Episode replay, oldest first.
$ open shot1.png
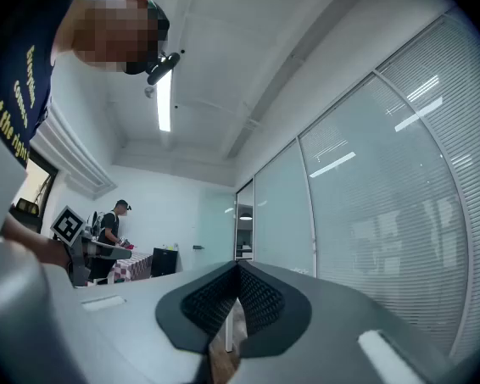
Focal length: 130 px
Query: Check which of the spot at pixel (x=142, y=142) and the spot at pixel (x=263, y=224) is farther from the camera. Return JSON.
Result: {"estimate": "spot at pixel (x=142, y=142)"}
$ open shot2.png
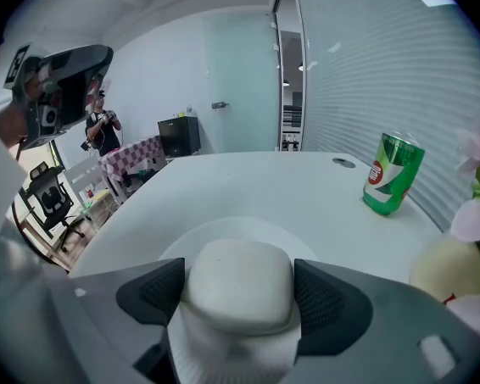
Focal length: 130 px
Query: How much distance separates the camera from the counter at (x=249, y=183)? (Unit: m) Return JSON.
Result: {"estimate_m": 0.23}
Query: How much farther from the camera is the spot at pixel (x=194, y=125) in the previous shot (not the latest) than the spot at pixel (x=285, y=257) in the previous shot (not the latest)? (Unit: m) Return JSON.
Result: {"estimate_m": 1.32}
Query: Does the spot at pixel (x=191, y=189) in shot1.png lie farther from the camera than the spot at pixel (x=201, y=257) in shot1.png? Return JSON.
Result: {"estimate": true}
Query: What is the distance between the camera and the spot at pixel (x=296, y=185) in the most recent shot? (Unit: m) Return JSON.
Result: {"estimate_m": 0.21}
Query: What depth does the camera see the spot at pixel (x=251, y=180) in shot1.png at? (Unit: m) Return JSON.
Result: {"estimate_m": 2.52}
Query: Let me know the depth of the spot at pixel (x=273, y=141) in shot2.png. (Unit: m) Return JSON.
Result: {"estimate_m": 1.81}
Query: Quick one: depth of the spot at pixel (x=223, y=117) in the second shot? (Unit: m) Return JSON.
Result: {"estimate_m": 1.66}
